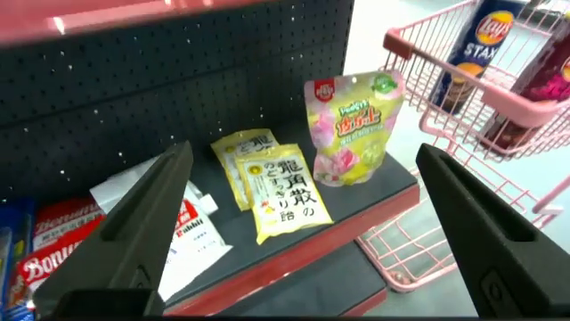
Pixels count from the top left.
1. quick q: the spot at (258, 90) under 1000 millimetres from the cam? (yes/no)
yes
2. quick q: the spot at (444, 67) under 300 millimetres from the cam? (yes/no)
no
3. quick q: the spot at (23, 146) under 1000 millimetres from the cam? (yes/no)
yes
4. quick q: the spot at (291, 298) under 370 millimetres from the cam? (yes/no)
no
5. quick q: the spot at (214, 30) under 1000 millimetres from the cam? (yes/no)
yes
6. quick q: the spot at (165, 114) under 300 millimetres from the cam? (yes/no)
no
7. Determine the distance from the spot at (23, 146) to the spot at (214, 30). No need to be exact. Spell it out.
three hundred fifty-nine millimetres
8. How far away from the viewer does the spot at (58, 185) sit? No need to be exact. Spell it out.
five hundred thirty millimetres
